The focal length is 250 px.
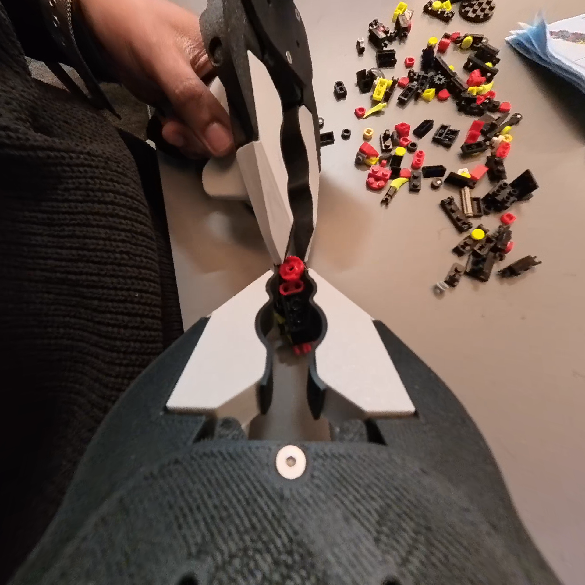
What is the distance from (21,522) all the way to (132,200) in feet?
0.53

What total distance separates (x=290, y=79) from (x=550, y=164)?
0.21 meters

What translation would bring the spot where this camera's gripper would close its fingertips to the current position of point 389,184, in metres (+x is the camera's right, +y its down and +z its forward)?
(0.077, -0.072, 0.043)

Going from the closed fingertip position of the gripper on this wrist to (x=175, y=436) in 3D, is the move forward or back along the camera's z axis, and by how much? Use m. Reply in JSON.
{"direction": "back", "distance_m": 0.095}

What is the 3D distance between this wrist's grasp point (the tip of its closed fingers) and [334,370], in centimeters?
8.8

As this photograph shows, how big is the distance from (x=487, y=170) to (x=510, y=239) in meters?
0.06

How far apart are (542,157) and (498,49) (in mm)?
119

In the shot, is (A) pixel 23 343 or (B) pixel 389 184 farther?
(B) pixel 389 184

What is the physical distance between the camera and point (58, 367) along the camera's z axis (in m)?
0.12

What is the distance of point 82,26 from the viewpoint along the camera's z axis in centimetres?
14.5

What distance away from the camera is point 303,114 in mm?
159

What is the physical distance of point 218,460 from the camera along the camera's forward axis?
0.164 feet

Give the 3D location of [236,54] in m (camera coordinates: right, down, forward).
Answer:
(-0.025, -0.105, 0.108)

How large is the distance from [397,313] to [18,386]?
0.680 feet

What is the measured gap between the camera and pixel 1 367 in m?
0.11

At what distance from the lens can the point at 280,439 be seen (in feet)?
0.50

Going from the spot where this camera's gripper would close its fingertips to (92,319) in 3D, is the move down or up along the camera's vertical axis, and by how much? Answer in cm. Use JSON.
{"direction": "down", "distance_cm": 2.7}

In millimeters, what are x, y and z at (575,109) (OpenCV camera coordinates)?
(237, -153, 206)

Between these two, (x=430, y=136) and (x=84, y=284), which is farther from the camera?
(x=430, y=136)

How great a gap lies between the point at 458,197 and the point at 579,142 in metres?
0.11

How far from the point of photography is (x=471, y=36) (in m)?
0.22

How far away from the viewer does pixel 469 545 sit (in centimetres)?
4.0

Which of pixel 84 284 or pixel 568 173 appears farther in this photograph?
pixel 568 173

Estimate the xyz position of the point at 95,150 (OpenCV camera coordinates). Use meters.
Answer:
(-0.099, -0.072, 0.124)

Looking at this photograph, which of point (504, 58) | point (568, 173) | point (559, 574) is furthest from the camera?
point (504, 58)

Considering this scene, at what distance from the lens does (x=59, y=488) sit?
0.12 meters

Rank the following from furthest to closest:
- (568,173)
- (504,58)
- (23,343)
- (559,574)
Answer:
1. (504,58)
2. (568,173)
3. (559,574)
4. (23,343)
